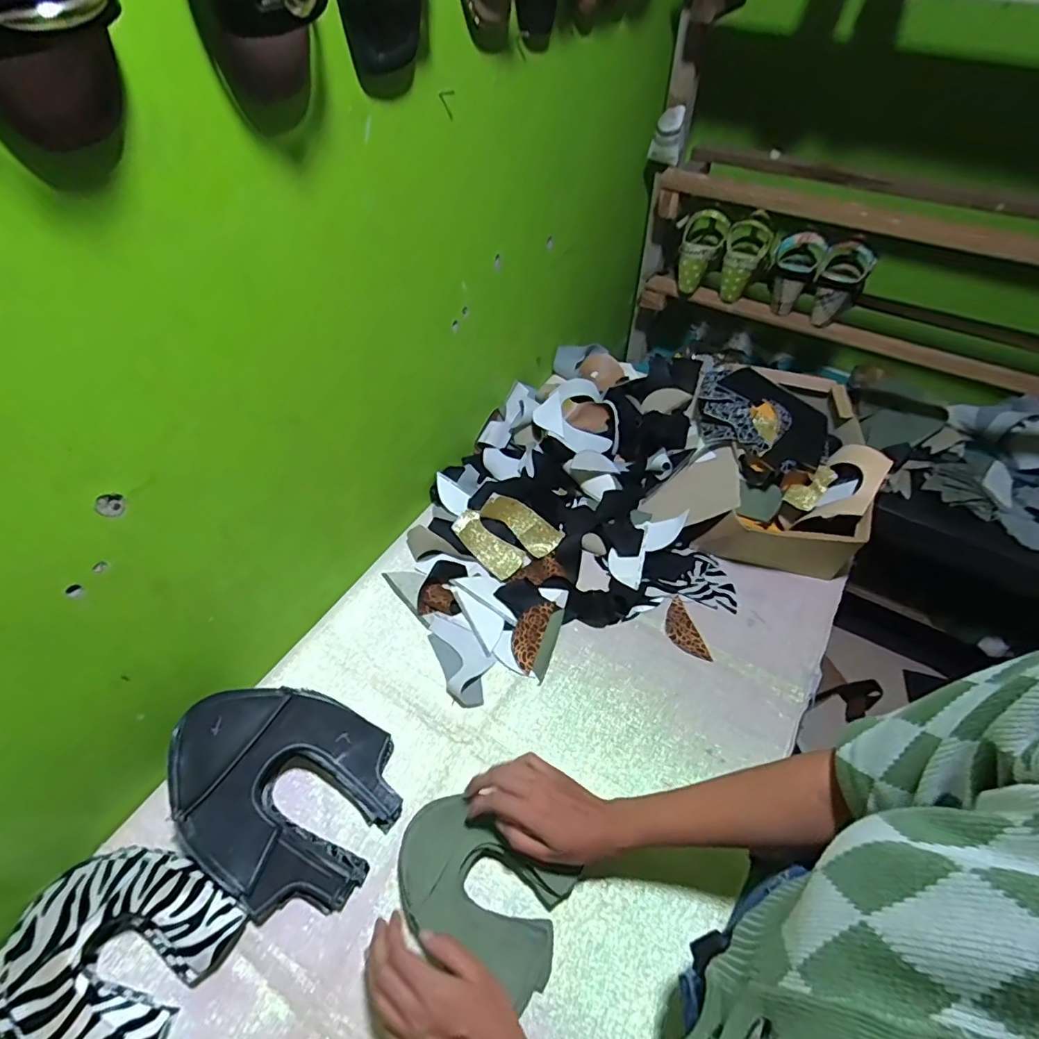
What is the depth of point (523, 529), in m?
0.785
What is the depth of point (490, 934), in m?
0.495
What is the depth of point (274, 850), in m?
0.512
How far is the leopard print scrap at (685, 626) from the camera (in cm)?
72.7
